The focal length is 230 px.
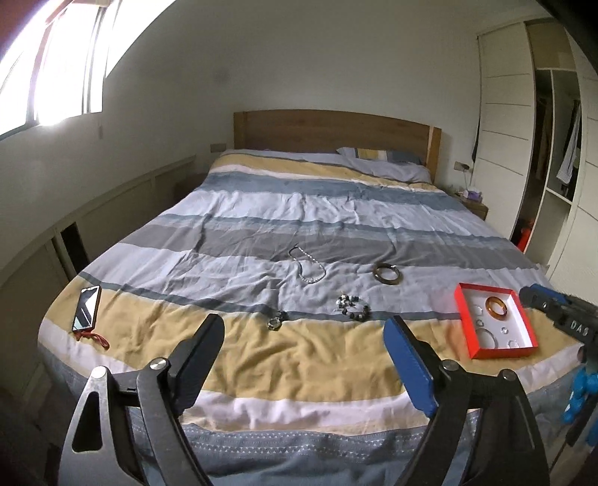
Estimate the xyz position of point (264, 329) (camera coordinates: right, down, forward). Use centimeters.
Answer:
(-7.4, 13.9, 41.0)

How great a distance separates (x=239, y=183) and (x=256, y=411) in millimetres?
1206

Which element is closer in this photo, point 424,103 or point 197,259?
point 197,259

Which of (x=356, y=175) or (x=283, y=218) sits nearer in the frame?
(x=283, y=218)

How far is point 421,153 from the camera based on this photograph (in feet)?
5.719

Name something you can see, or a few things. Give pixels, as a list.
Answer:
- wardrobe (553,168)
- window (55,60)
- red strap (96,338)
- brown bangle (388,275)
- dark beaded bracelet (353,307)
- silver chain (308,266)

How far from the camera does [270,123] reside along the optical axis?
68.59 inches

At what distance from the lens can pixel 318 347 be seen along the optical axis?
1.243ft

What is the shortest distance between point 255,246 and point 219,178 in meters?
0.888

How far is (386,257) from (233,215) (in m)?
0.573

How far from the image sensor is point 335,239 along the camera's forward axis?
0.720 m

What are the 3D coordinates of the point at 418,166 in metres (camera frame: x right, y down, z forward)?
(0.922, -0.712, 1.607)

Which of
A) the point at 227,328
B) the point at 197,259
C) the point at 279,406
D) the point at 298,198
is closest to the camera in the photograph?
the point at 279,406

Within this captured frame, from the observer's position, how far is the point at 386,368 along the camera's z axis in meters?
0.319

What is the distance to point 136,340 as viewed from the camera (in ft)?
1.133

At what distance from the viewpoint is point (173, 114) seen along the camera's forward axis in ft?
4.697

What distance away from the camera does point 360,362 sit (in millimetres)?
346

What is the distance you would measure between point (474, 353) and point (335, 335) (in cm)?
29.5
